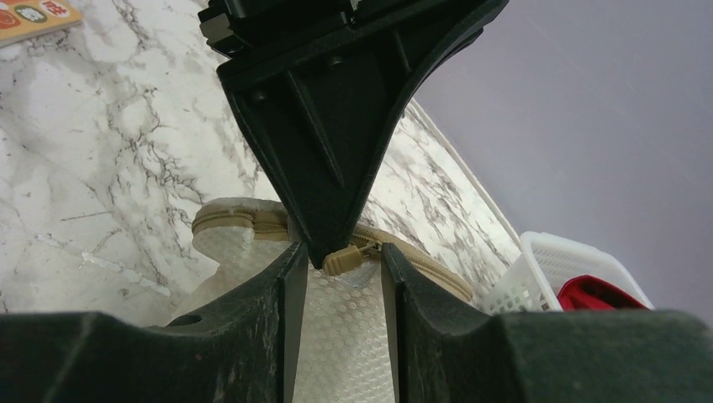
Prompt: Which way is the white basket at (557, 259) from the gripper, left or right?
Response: right

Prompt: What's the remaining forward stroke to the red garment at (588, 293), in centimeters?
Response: approx. 9.2 centimeters

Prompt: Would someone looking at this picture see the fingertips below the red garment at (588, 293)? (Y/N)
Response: N

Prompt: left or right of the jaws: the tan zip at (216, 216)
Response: left

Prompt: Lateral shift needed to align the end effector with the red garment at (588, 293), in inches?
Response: right by 10.1 inches

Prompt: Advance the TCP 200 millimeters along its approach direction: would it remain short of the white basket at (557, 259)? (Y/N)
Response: N

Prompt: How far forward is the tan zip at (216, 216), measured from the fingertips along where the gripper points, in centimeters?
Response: approx. 2.2 centimeters

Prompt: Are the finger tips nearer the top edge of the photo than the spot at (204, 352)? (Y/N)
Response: Y

